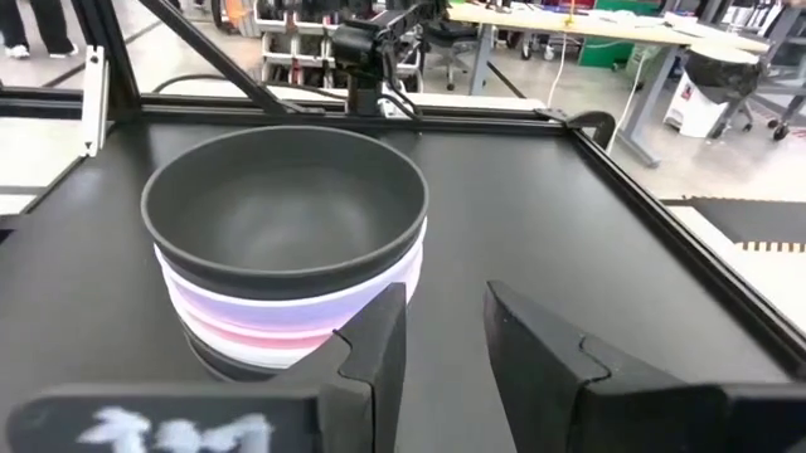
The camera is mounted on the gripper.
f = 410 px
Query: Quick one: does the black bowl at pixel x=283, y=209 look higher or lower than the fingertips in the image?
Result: Higher
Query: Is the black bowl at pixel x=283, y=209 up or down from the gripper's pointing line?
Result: Down
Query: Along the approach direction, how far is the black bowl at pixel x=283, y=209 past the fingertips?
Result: About 17.6 cm
